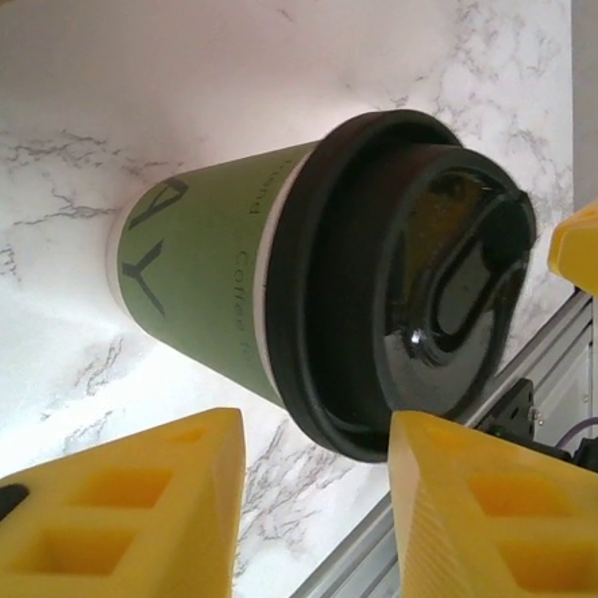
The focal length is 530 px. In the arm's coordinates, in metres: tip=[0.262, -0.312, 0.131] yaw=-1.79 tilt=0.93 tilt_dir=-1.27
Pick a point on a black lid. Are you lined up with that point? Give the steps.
Black lid: at (404, 239)
Spot straight below the gripper: (46, 333)
Gap right in the picture: about 0.026 m
Gap up in the picture: about 0.035 m
Picture right, in the arm's axes = (cos(yaw), sin(yaw)) = (cos(-1.79), sin(-1.79)) = (-0.217, -0.976)
Picture up, in the arm's axes = (-sin(yaw), cos(yaw)) = (0.976, -0.217)
Move = gap right * picture right + gap up * picture up = 0.026 * (-0.217, -0.976) + 0.035 * (0.976, -0.217) = (0.029, -0.033) m
Goal = tip + move = (0.262, -0.312) + (0.029, -0.033) = (0.291, -0.345) m
Length of the move = sqrt(0.029^2 + (-0.033)^2) = 0.044 m
Lined up (within 0.02 m)? 0.044 >= 0.02, so no
